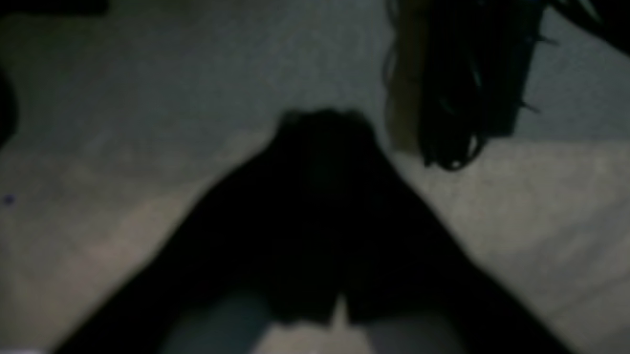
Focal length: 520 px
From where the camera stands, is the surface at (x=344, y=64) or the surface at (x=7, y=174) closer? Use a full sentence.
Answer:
Of the surface at (x=344, y=64) and the surface at (x=7, y=174), the shallower in depth is the surface at (x=344, y=64).
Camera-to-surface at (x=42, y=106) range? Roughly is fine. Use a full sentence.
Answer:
Along the camera's viewing axis, the surface at (x=42, y=106) is 77 centimetres out.
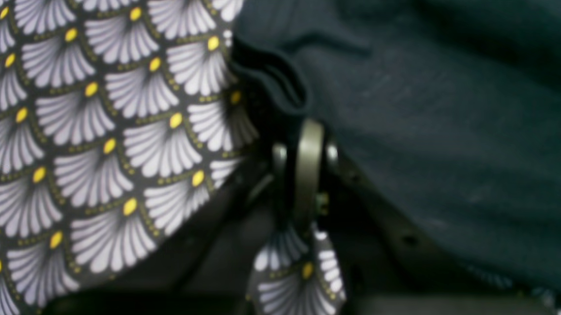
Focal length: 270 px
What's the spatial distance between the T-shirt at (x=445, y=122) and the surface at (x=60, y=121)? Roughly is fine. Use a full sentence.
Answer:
The distance separating the T-shirt at (x=445, y=122) and the surface at (x=60, y=121) is roughly 17 centimetres.
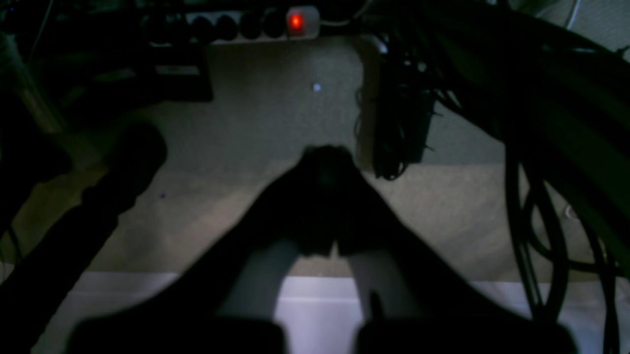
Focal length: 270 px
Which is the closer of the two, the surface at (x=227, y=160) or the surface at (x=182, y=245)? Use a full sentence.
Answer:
In the depth comparison of the surface at (x=227, y=160) and the surface at (x=182, y=245), the closer one is the surface at (x=227, y=160).
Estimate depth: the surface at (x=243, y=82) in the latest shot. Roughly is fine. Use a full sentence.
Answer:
The surface at (x=243, y=82) in the latest shot sits 67 centimetres from the camera.
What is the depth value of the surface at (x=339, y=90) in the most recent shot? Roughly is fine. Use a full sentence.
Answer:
The camera sees the surface at (x=339, y=90) in the most recent shot at a depth of 68 centimetres.
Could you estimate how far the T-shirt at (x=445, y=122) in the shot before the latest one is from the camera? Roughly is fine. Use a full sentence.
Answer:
From where the picture was taken, the T-shirt at (x=445, y=122) in the shot before the latest one is about 12 centimetres away.
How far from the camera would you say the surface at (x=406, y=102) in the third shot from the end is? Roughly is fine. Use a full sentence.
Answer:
Measured from the camera, the surface at (x=406, y=102) in the third shot from the end is 74 centimetres away.
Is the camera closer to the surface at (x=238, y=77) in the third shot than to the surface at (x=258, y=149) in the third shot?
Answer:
yes
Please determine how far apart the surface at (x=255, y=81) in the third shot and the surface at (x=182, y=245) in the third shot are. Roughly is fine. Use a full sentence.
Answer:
A string stretched from the surface at (x=255, y=81) in the third shot to the surface at (x=182, y=245) in the third shot would measure 75 centimetres.
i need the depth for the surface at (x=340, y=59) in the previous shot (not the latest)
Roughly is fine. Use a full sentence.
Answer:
The surface at (x=340, y=59) in the previous shot (not the latest) sits 12 centimetres from the camera.
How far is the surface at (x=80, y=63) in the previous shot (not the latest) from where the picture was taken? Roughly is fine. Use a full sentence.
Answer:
Along the camera's viewing axis, the surface at (x=80, y=63) in the previous shot (not the latest) is 12 centimetres out.
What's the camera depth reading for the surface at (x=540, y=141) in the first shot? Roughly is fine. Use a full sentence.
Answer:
The surface at (x=540, y=141) in the first shot sits 77 centimetres from the camera.
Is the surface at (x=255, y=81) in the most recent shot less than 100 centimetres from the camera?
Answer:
yes
